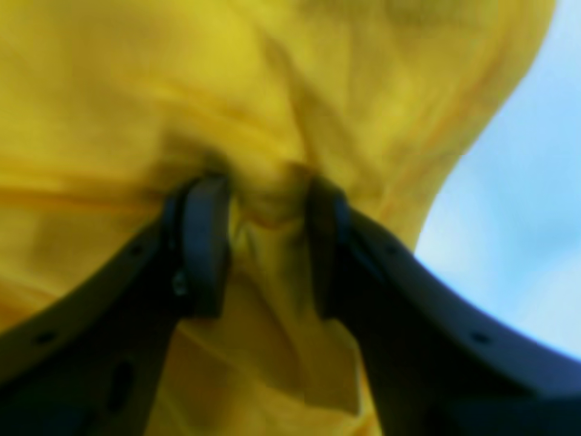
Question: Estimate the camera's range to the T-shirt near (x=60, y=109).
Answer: approx. 9.6 centimeters

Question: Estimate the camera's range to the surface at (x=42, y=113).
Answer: approx. 9.5 centimeters

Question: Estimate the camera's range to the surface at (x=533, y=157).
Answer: approx. 11.4 centimeters

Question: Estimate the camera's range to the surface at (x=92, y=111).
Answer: approx. 9.6 centimeters

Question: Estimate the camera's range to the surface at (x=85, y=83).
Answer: approx. 9.5 centimeters

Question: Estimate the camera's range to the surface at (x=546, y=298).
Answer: approx. 12.0 centimeters

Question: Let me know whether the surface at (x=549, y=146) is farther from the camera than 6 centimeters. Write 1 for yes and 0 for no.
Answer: 1

